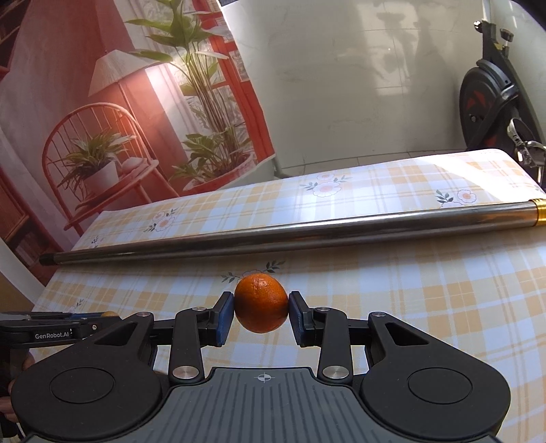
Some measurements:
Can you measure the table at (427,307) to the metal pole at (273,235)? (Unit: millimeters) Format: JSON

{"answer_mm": 163}

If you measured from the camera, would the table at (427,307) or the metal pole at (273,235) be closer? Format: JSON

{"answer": "table"}

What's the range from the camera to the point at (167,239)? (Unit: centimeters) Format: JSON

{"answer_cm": 32.0}

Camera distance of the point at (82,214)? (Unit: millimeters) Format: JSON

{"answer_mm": 816}

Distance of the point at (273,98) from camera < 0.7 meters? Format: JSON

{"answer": false}

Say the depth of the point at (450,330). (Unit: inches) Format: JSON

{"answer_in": 5.9}

